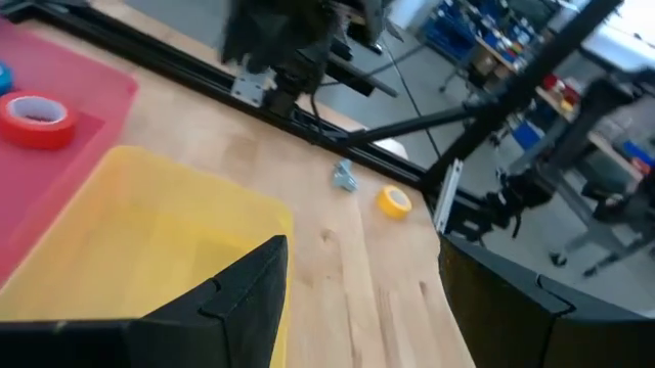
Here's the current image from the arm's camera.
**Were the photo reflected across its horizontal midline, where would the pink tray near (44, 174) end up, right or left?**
left

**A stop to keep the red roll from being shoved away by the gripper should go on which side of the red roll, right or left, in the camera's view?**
left

